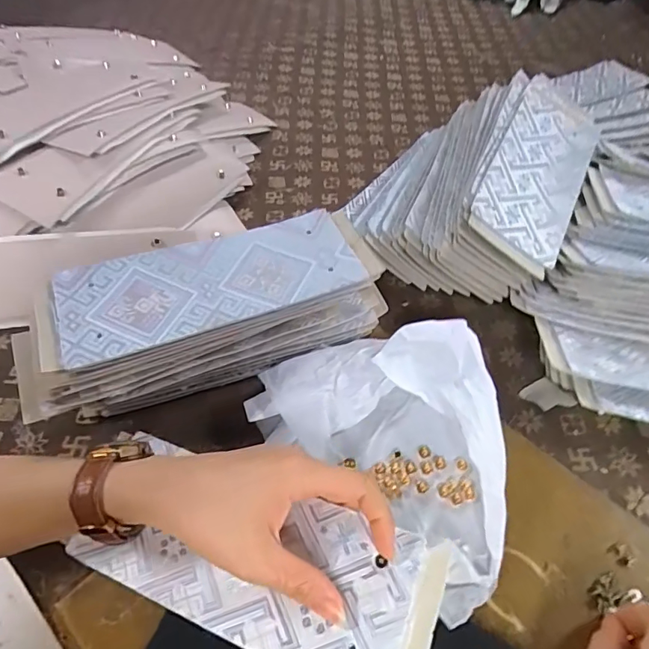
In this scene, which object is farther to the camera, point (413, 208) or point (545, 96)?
point (545, 96)

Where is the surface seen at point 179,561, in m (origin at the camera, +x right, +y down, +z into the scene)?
(-0.092, 0.150, 0.307)

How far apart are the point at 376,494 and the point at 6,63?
0.658 m

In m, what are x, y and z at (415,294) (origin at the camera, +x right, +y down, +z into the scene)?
(0.093, -0.030, 0.498)

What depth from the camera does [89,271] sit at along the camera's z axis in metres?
0.362

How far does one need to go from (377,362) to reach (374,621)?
0.181m

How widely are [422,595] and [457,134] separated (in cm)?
46.9

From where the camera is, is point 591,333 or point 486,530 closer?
point 486,530

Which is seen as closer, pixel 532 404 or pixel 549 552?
pixel 549 552

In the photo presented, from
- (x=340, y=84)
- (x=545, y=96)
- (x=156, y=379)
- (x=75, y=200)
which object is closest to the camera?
(x=156, y=379)

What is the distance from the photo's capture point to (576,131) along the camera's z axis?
1.777 feet

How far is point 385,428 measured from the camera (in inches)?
15.30

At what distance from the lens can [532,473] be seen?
0.374m

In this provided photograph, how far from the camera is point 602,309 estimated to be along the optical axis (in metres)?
0.447

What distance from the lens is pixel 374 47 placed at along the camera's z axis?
0.913 meters

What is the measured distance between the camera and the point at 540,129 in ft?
1.727

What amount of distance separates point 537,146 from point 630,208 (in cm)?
11.8

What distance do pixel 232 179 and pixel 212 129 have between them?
84mm

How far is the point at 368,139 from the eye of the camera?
2.262 feet

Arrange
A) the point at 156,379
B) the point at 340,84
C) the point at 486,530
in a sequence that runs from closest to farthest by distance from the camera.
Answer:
the point at 486,530 < the point at 156,379 < the point at 340,84

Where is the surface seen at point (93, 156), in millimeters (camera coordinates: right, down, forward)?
(-238, -172, 498)

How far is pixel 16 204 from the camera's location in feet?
1.499

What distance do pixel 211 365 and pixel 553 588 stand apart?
0.286m
